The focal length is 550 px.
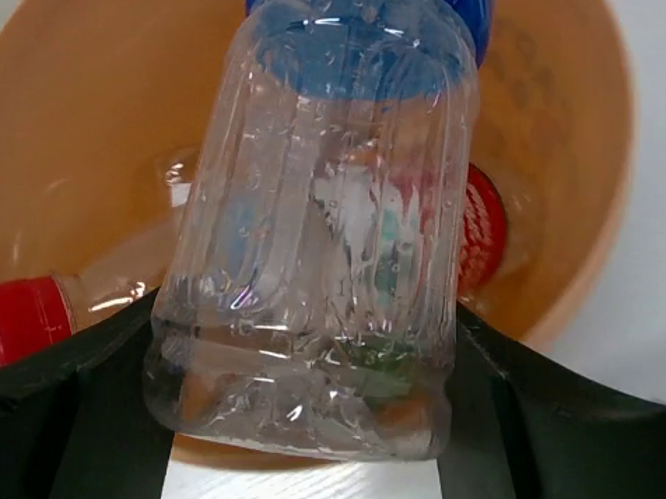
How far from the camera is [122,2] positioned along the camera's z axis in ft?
0.82

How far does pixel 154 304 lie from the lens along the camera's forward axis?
118 mm

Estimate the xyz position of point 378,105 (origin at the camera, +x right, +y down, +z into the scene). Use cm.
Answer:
(0.9, -3.0, 11.2)

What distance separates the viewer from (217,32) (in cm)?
28.8

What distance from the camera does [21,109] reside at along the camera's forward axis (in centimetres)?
22.5

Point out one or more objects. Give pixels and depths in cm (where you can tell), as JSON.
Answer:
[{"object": "red-capped bottle", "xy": [23, 317], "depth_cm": 15.0}, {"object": "blue-labelled clear bottle", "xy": [329, 273]}]

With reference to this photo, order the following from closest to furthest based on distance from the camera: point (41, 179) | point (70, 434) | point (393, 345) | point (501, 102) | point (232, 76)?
1. point (70, 434)
2. point (393, 345)
3. point (232, 76)
4. point (41, 179)
5. point (501, 102)

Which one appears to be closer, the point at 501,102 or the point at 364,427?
the point at 364,427

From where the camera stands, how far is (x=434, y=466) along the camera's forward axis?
0.36 meters

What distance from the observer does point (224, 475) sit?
0.38m

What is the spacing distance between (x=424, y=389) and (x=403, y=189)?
0.04 meters

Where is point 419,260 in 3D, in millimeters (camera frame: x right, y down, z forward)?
(16, 2, 105)

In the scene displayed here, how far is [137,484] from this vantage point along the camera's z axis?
0.347 ft

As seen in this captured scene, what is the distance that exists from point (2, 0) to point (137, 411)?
21.53 inches

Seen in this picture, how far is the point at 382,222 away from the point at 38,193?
0.606 feet

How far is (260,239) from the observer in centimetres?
10.3

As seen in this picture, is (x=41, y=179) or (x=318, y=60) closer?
(x=318, y=60)
